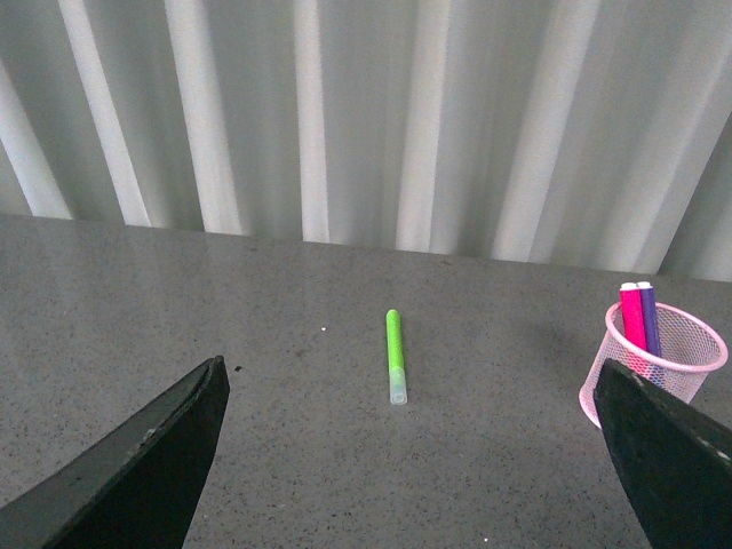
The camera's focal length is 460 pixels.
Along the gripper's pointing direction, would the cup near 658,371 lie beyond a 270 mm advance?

no

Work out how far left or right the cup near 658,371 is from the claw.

I'd say 22.2 cm to the right.

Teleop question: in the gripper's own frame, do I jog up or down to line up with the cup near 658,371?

It's down in the gripper's frame.

